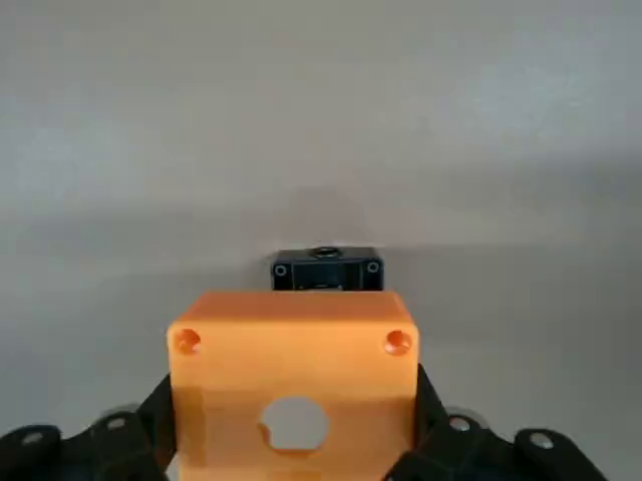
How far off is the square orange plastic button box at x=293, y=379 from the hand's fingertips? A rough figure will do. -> 0.04 m
